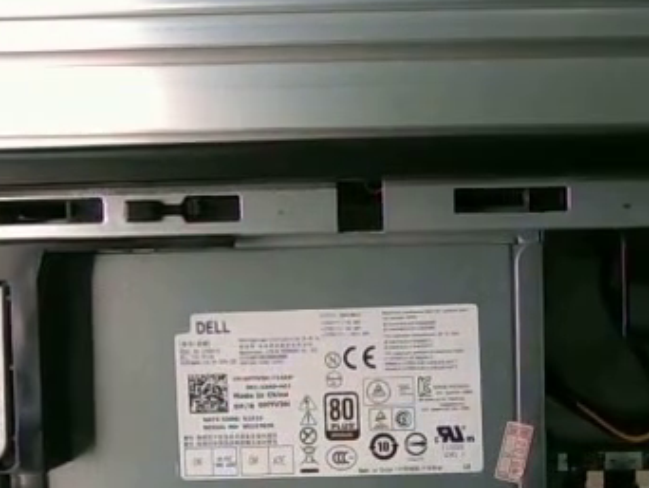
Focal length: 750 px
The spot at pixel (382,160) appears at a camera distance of 7.1 in.
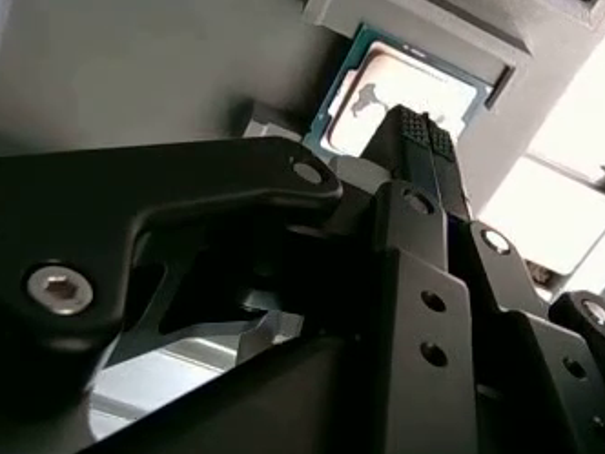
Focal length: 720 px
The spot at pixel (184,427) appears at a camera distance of 2.9 in.
